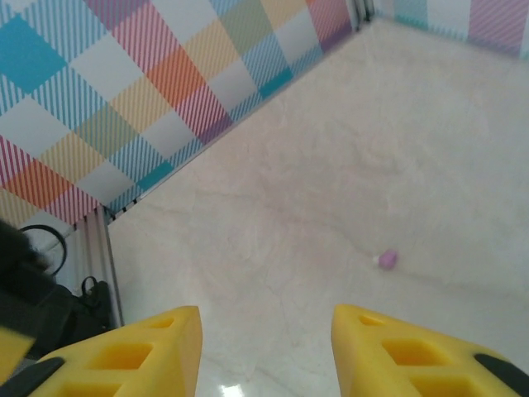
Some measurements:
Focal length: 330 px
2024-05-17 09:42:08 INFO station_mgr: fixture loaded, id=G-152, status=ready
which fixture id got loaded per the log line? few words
Fixture G-152

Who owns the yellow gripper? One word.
Unknown

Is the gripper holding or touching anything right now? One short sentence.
No, the yellow jaws are open and nothing is between them.

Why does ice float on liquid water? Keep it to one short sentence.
Ice is less dense than liquid water because its molecules form an open crystal structure.

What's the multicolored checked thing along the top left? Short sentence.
It's a sheet of checked material, maybe fabric or paper, standing as a backdrop behind the surface.

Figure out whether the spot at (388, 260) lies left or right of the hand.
right

